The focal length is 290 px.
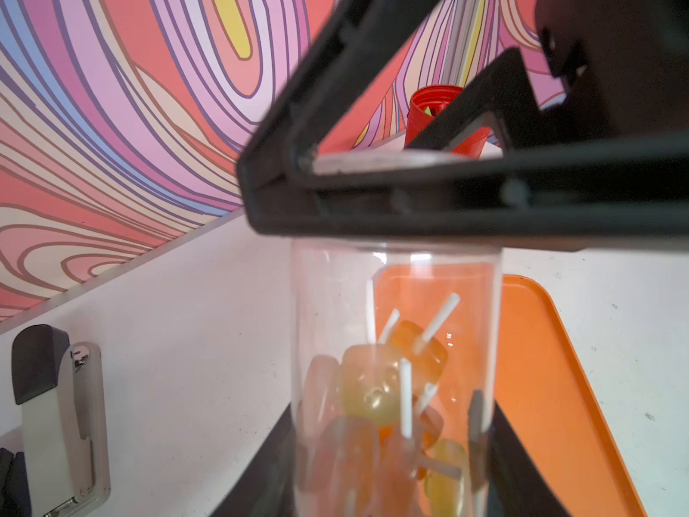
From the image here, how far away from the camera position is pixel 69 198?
352mm

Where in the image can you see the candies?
(386, 390)

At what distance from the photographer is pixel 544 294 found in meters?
0.341

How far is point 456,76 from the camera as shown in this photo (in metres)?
0.639

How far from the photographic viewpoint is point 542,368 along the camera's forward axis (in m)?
0.294

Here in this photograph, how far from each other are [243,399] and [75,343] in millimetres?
191

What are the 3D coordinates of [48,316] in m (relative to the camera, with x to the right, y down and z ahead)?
(-0.330, 0.061, 0.358)

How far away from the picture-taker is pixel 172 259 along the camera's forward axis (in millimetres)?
408

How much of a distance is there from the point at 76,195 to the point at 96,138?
0.215 ft

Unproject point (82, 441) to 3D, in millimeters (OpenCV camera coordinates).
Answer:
(-203, 134, 248)

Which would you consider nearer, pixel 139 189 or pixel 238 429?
pixel 238 429

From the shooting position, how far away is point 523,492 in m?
0.059

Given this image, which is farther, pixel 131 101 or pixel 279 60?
pixel 279 60

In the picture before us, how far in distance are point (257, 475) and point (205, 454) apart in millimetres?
251

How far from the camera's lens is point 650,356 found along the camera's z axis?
0.981 feet

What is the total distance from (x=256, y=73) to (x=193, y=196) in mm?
183

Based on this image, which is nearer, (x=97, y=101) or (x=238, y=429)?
(x=238, y=429)

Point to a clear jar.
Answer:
[398,313]

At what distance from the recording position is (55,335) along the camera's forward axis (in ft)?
0.918
